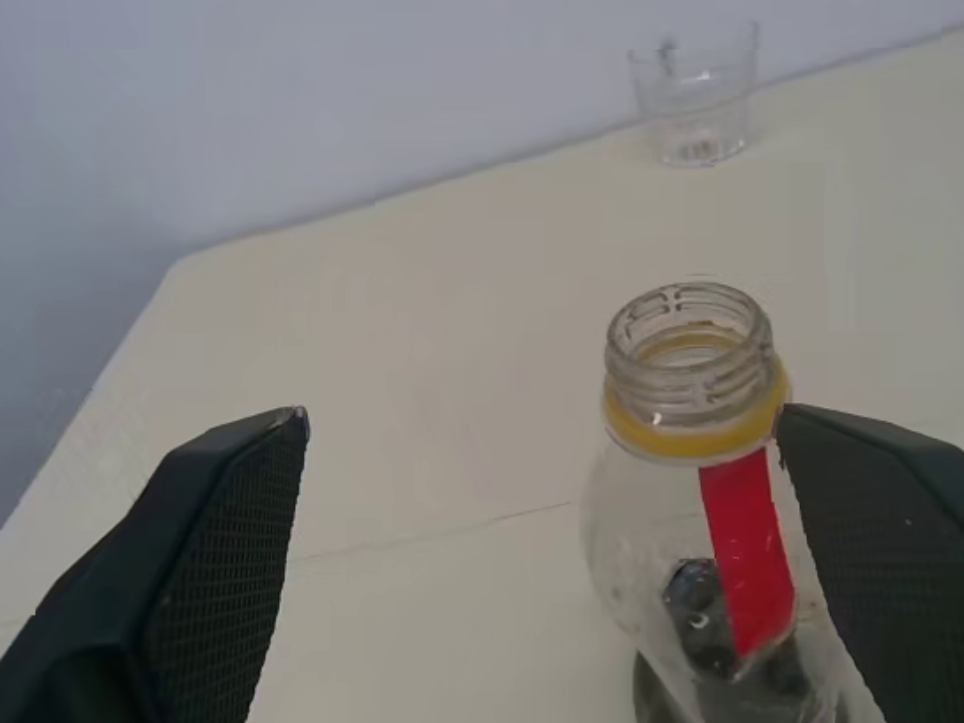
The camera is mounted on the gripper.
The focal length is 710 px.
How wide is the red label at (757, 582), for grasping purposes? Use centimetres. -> 1.1 centimetres
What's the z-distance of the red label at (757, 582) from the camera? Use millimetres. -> It's about 123 millimetres away.
